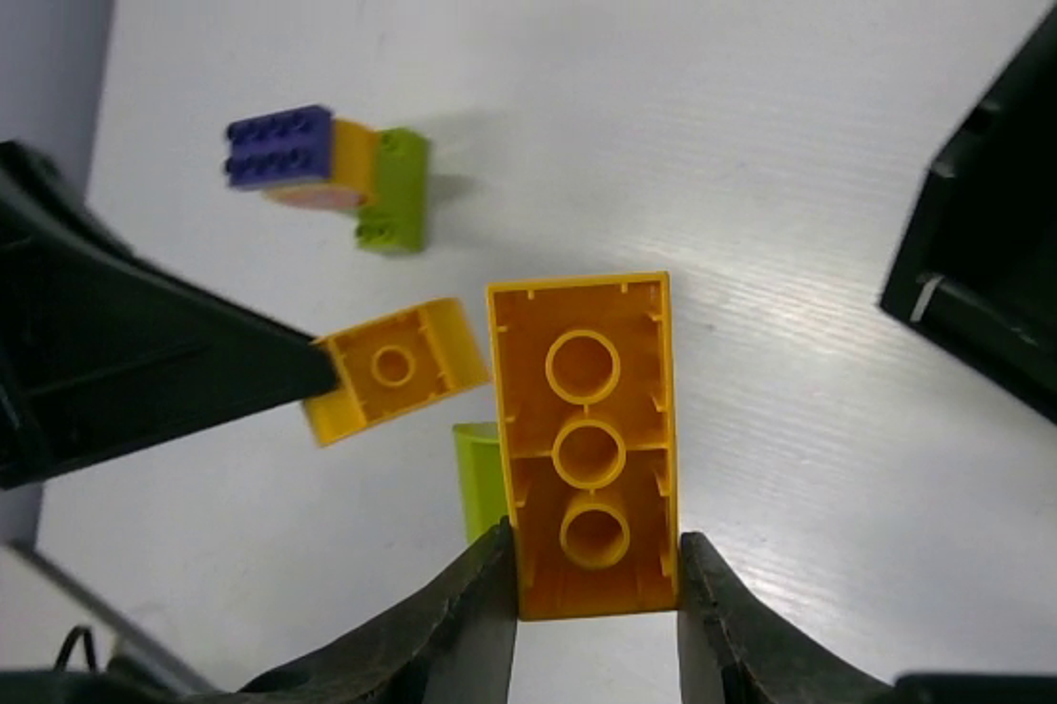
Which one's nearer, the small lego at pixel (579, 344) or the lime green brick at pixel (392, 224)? The small lego sits closer.
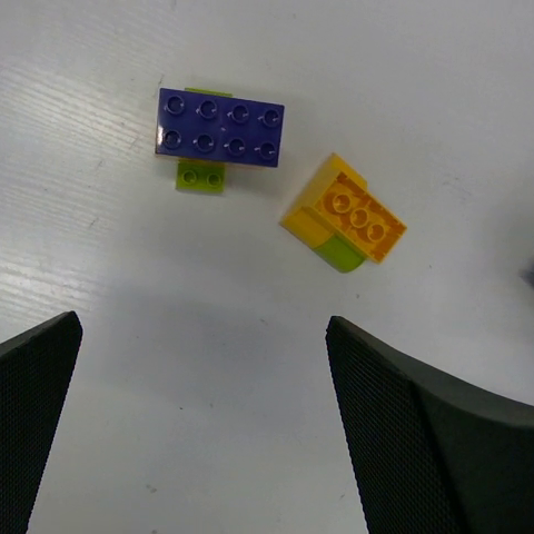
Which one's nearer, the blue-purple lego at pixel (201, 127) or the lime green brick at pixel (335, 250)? The blue-purple lego sits closer.
